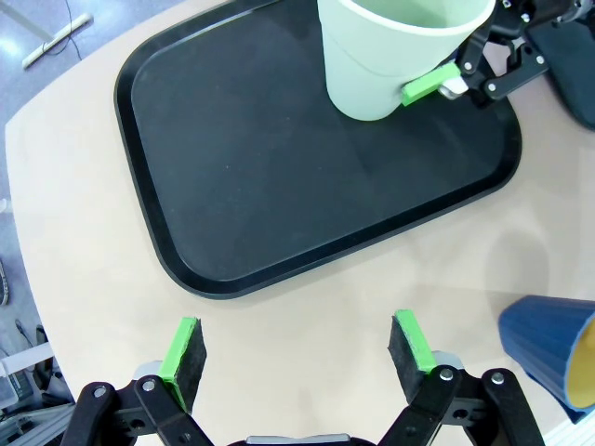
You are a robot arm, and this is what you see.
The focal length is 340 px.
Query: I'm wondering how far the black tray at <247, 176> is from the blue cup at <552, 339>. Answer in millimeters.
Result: 271 millimetres.
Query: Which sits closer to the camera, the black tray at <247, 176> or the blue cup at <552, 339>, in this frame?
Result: The blue cup.
